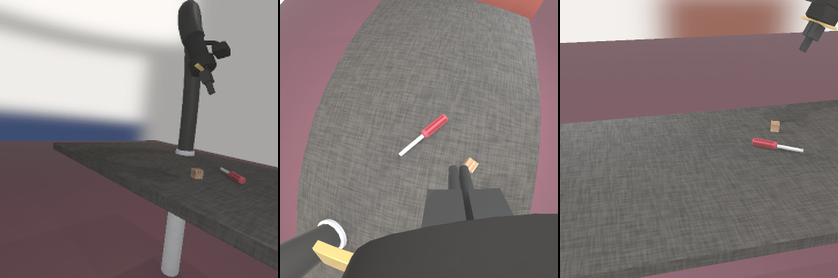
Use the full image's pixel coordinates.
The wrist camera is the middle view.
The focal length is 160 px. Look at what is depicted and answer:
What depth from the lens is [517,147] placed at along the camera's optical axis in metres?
0.353

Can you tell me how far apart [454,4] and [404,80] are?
41.4 cm

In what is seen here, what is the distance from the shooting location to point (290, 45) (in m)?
1.341

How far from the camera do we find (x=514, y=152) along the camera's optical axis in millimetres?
351

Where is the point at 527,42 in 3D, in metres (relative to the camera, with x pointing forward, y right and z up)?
(0.411, 0.382, 0.352)

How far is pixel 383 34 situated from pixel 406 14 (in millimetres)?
128

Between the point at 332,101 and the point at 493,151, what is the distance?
463 millimetres

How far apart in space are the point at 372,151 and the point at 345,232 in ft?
0.759

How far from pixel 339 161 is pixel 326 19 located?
201.4 cm

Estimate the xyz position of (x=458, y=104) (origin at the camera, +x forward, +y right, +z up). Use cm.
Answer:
(38.6, 9.9, 8.7)

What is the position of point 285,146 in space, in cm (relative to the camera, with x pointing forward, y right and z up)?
(108.2, -118.2, -8.5)

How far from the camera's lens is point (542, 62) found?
40.88 inches

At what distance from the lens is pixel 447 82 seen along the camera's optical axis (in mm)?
399

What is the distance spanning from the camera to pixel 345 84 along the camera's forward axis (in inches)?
16.74

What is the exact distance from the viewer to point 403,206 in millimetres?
353

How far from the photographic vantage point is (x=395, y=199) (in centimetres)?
35.7

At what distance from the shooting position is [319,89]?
1144 millimetres

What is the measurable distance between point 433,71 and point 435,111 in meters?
0.117
